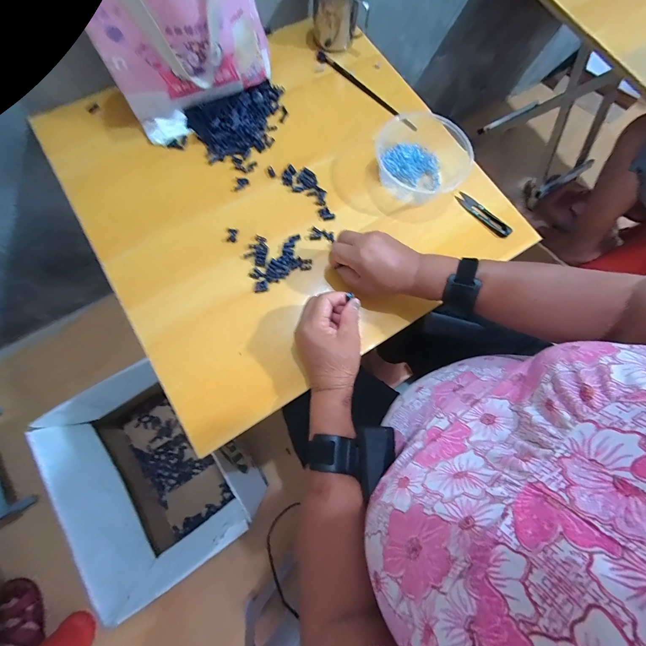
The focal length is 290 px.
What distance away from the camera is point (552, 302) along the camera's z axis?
11.66 inches

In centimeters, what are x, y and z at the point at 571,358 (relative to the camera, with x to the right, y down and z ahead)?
(20.0, 2.8, 23.3)

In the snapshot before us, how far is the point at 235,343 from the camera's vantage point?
1.284 ft

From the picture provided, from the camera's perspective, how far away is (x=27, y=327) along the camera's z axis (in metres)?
0.856

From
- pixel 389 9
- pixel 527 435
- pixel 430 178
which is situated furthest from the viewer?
pixel 389 9

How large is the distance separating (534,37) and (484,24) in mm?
215

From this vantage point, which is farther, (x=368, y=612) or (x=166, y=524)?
(x=166, y=524)

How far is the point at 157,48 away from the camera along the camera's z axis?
0.364m

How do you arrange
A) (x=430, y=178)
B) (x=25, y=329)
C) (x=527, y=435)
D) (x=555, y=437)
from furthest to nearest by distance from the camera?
(x=25, y=329) → (x=430, y=178) → (x=527, y=435) → (x=555, y=437)

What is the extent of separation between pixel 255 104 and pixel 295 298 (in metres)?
0.344

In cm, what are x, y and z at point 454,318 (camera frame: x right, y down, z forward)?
(16.7, -0.6, 36.7)

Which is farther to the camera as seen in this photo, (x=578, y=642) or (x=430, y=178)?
(x=430, y=178)

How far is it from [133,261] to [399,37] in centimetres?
89.1

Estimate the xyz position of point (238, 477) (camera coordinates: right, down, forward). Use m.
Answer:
(-0.173, 0.318, 0.593)

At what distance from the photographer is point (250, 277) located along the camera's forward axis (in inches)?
16.46

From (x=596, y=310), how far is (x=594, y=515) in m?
0.204

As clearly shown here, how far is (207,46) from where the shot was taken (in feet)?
1.259

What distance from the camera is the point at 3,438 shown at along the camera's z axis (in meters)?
0.822

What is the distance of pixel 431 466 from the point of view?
233 mm

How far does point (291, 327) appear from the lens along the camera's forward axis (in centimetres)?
40.7

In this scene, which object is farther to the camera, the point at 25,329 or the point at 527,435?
the point at 25,329

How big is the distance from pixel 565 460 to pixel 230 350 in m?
0.348

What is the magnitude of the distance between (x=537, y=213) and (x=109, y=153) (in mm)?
1292
